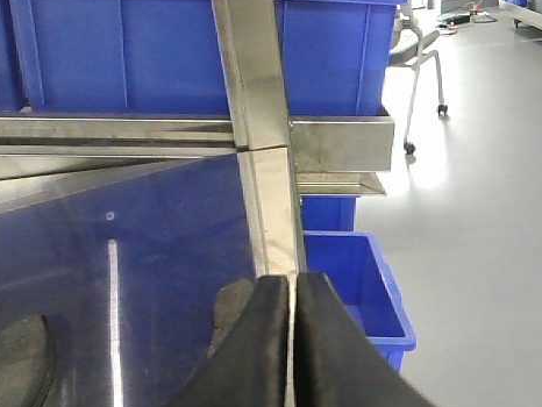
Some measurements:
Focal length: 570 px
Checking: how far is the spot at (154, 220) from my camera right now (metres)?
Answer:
0.543 metres
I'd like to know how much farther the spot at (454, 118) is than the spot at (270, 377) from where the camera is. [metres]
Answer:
2.935 metres
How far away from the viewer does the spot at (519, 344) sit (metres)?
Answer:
1.546 metres
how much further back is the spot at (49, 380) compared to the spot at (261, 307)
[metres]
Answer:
0.254 metres
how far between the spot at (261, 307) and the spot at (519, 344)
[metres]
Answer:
1.627 metres
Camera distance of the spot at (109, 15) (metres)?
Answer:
0.680 metres
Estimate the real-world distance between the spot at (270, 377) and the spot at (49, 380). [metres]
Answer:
0.314 metres
